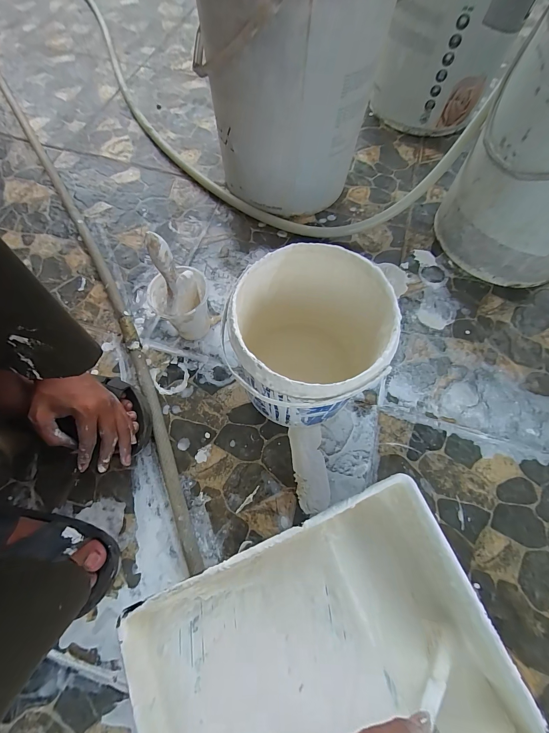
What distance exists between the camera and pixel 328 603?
1.123ft

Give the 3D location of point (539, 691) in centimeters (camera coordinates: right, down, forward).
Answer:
(30.0, 36.7, 33.4)

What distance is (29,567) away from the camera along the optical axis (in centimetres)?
25.5

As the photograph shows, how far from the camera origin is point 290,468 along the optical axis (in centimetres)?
42.8

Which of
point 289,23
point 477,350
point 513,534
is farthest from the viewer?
point 477,350

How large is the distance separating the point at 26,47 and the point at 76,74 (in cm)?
20.2

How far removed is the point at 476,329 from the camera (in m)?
0.52

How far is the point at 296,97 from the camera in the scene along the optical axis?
17.47 inches

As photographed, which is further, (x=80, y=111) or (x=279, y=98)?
(x=80, y=111)

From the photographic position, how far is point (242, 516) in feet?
1.33

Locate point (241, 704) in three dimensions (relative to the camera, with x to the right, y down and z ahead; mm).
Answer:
(-34, 352, 308)

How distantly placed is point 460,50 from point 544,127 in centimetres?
38.4

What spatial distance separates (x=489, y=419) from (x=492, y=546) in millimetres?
175

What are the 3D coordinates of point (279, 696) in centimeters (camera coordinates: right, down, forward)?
(0.6, 34.6, 31.1)

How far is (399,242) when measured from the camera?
599 mm

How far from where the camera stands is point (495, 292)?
0.55m

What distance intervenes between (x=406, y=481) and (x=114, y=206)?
0.74 metres

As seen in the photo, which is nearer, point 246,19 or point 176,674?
point 176,674

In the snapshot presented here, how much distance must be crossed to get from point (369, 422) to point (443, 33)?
0.75m

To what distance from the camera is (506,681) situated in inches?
11.26

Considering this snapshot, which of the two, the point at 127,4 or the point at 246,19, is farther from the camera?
the point at 127,4

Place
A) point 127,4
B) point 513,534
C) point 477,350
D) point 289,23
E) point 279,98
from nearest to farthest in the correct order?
point 289,23
point 513,534
point 279,98
point 477,350
point 127,4

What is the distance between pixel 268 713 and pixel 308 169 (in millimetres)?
763
